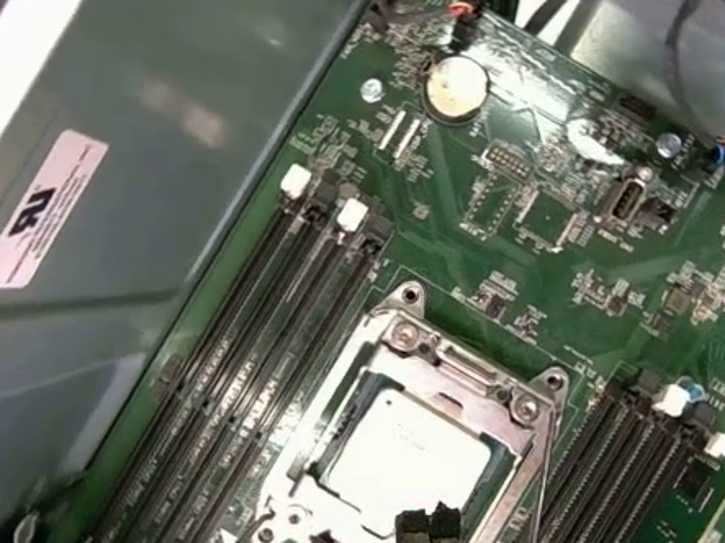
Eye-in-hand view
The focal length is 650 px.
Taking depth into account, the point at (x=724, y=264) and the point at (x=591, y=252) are 4.5 cm apart.
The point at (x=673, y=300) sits 21.1 cm from the camera.
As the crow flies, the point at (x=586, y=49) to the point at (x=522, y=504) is 16.0 cm.
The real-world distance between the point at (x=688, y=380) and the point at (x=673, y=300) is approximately 2.7 cm.
